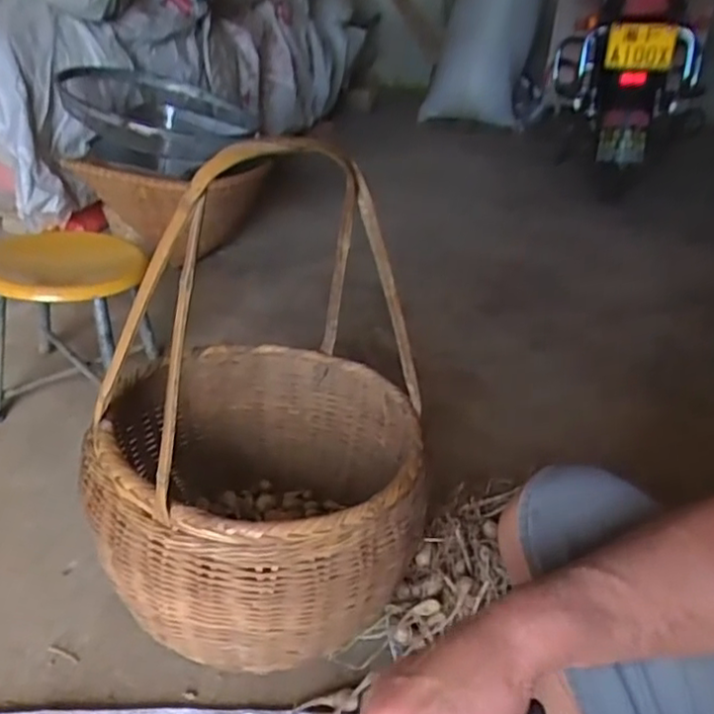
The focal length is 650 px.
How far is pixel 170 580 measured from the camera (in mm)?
642

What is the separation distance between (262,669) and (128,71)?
190.7 cm

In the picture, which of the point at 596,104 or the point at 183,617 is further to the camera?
the point at 596,104

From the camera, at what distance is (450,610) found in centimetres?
81.3

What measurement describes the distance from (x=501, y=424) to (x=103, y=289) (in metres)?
0.83

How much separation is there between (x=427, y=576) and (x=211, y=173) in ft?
1.90

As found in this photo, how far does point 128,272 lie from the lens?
1.18 m

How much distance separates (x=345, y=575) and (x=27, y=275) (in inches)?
32.07

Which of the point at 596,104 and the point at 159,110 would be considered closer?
the point at 159,110

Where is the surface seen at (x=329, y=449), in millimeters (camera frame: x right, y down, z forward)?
(-42, 144, 1019)

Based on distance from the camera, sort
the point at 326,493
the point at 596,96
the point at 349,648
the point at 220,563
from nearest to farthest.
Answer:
the point at 220,563 < the point at 349,648 < the point at 326,493 < the point at 596,96

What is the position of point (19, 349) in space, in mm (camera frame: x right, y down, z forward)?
(-722, -16, 1395)

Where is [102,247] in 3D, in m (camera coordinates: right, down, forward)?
(-0.460, -0.197, 1.179)

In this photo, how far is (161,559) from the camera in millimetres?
637

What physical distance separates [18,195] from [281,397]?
1218 millimetres

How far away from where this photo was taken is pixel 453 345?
5.119ft

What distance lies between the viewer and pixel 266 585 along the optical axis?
2.069 ft

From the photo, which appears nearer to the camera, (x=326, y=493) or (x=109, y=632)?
(x=109, y=632)

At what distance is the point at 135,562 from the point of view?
0.66 meters

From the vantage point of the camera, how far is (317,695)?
0.81 meters

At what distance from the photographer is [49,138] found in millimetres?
1907

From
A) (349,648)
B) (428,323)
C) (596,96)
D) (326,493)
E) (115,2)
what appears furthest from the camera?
(596,96)

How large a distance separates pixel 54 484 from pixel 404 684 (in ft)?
3.01
